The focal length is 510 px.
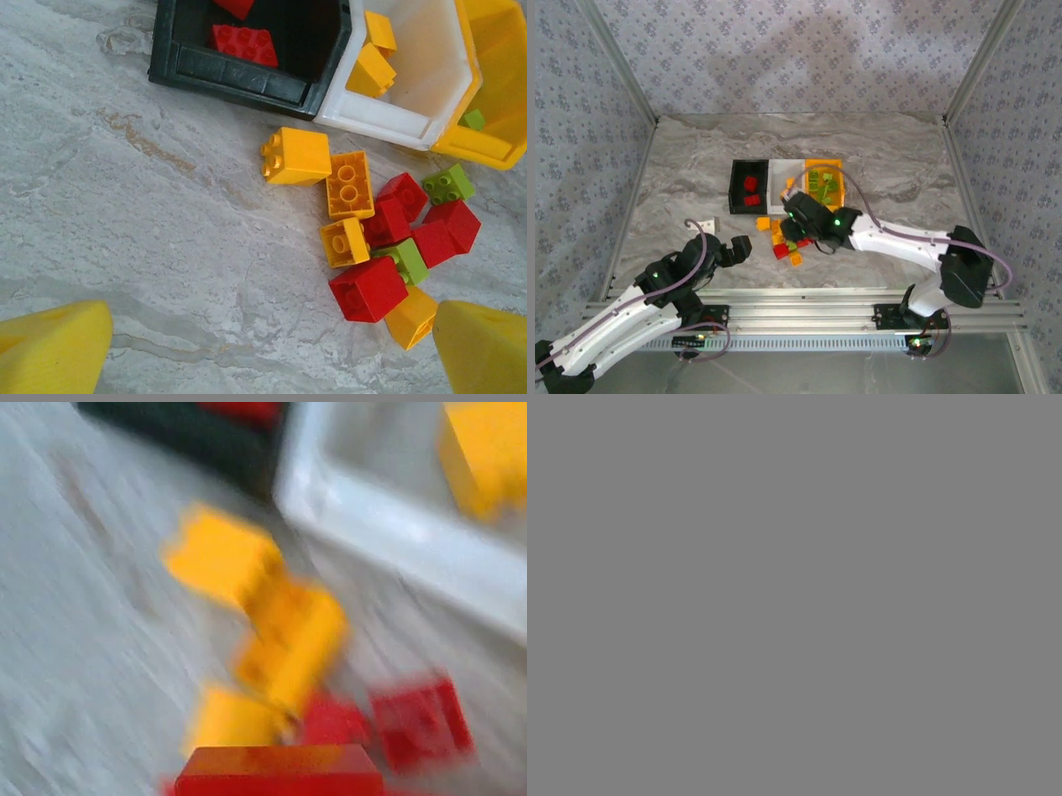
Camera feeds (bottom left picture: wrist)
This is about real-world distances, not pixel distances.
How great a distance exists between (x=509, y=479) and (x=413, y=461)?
53 millimetres

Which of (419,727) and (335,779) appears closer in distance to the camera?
(335,779)

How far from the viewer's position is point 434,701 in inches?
7.44

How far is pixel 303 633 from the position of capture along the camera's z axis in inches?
7.71

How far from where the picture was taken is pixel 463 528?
0.603 ft

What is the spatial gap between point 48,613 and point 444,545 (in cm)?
19.4

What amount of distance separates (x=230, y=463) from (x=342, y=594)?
7.5 centimetres

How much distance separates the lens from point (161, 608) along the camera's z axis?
0.25m

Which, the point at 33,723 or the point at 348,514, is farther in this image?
the point at 33,723

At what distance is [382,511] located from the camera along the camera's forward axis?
195mm

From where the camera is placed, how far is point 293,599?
0.693 ft

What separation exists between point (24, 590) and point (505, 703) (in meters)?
0.24

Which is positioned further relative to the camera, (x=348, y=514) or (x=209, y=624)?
(x=209, y=624)

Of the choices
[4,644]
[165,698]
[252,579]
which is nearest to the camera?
[252,579]

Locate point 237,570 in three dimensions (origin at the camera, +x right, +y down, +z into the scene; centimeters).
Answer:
(-1.1, -1.1, 21.3)

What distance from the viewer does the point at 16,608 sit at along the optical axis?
26.8cm

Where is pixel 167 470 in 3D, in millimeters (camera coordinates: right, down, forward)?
(-50, -66, 273)

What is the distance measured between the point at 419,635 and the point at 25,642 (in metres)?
0.19

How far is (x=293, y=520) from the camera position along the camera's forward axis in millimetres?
216

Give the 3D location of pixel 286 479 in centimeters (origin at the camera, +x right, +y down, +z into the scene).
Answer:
(0.9, -4.7, 20.8)

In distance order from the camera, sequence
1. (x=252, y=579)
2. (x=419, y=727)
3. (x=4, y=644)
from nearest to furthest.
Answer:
(x=419, y=727) → (x=252, y=579) → (x=4, y=644)

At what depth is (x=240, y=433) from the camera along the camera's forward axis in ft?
0.71

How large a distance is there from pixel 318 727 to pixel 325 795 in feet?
0.40
